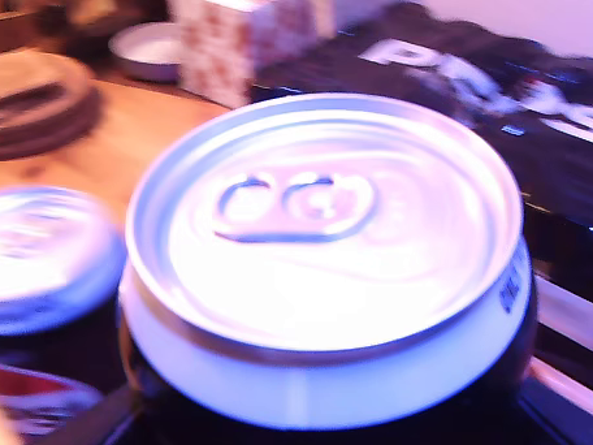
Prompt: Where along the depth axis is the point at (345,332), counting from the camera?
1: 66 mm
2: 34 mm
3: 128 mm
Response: 1

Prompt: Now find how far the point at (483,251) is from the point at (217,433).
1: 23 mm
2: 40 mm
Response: 2

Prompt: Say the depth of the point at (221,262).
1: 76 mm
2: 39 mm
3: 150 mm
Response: 1

